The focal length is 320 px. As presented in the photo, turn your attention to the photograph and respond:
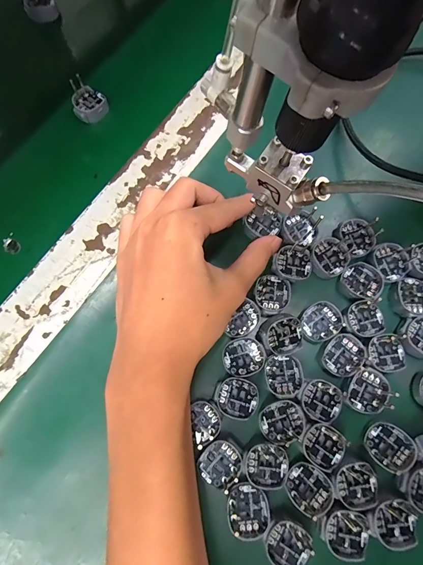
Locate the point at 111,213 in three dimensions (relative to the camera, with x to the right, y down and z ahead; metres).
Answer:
(-0.078, -0.054, 0.249)

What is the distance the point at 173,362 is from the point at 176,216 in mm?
83

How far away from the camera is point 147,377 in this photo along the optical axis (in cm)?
16.7

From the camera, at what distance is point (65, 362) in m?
0.214

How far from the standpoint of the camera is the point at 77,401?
209 mm

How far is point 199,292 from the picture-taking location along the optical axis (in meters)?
0.181

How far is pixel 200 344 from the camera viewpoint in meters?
0.181

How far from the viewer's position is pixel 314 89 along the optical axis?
3.82 inches

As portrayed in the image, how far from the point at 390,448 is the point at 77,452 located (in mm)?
198

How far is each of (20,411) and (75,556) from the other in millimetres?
92

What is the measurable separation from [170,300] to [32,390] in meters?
0.116

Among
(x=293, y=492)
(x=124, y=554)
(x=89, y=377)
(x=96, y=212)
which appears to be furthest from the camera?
(x=96, y=212)

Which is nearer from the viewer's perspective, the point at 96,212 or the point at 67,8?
the point at 96,212

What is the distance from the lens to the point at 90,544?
0.194 m

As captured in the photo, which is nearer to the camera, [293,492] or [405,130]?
[293,492]

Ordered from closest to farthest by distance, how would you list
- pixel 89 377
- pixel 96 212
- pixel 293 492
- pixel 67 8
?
pixel 293 492 < pixel 89 377 < pixel 96 212 < pixel 67 8

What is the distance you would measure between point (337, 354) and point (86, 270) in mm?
188

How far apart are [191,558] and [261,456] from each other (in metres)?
0.066

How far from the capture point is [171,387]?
0.166 metres

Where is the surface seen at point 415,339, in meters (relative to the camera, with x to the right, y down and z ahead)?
(0.139, 0.039, 0.219)

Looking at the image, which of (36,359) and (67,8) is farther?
(67,8)

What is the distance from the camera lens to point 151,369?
0.167 meters

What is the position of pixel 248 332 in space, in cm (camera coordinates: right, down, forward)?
(2.5, 3.4, 21.7)
